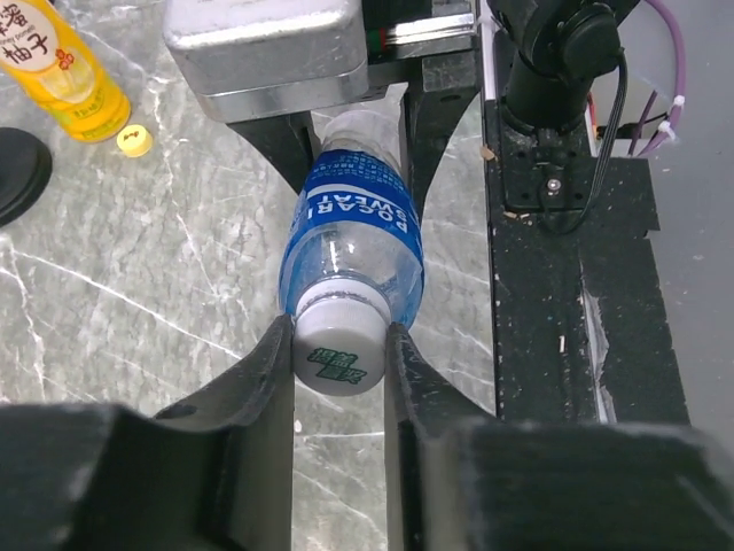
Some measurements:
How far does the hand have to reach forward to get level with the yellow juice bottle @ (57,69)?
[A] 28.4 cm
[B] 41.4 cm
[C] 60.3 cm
[A]
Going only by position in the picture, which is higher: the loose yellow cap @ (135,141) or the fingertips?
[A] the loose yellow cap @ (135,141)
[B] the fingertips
[A]
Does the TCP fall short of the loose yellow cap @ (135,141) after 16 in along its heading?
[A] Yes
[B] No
[B]
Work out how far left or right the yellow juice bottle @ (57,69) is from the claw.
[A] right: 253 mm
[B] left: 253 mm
[B]
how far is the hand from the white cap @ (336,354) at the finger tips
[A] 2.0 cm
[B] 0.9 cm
[A]
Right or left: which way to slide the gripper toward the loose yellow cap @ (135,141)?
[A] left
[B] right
[A]
